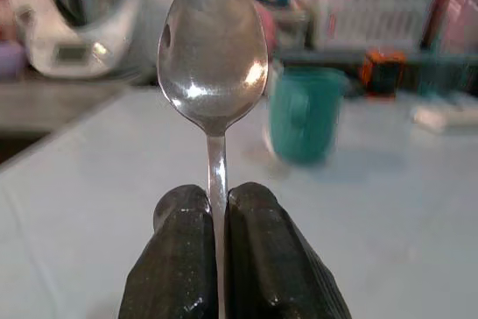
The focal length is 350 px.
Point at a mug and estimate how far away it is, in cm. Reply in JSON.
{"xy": [305, 101], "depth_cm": 33.4}
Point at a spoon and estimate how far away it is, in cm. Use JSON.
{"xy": [212, 58], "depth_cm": 12.2}
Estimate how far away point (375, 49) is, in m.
0.75
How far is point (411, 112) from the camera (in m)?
0.62
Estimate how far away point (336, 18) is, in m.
0.75
